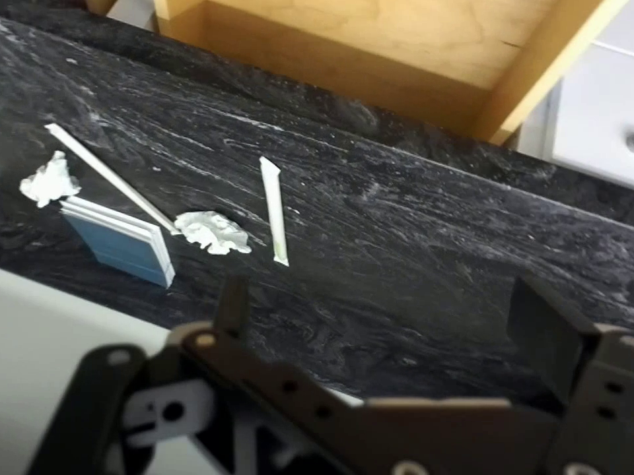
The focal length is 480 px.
What is the distance between the camera and the point at (271, 255), in m?
Answer: approximately 0.701 m
What is the distance between the camera and the point at (409, 260), in m?
Answer: approximately 0.584 m
What is the distance between the camera and the point at (71, 300), in m?
Answer: approximately 0.920 m
What is the distance between the camera and the point at (25, 426), in m?
Answer: approximately 0.819 m
What is the distance between the camera and the point at (225, 192), in m?
Answer: approximately 0.575 m
